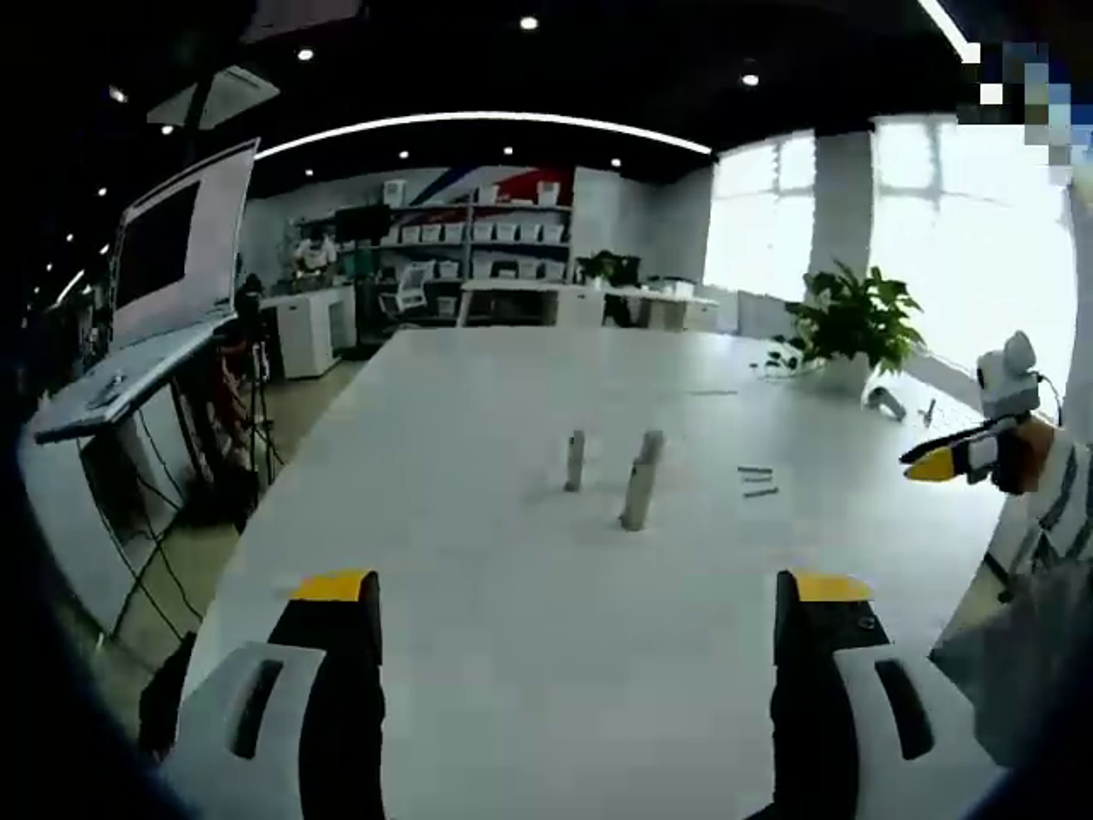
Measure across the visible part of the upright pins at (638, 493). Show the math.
Real span ≈ 8.7 cm
Endpoints: (630, 531), (653, 429)
Span in the image = √((653 - 630)² + (531 - 429)²) = 105 px
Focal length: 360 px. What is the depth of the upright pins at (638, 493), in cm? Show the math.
Distance from the camera = focal length × real span / span in the image = 360 × 8.7 / 105 = 29.8 cm
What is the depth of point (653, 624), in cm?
21.1
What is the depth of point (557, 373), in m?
0.57
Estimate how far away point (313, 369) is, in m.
2.46
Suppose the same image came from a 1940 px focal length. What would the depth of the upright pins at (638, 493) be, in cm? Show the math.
Distance from the camera = focal length × real span / span in the image = 1940 × 8.7 / 105 = 160.7 cm
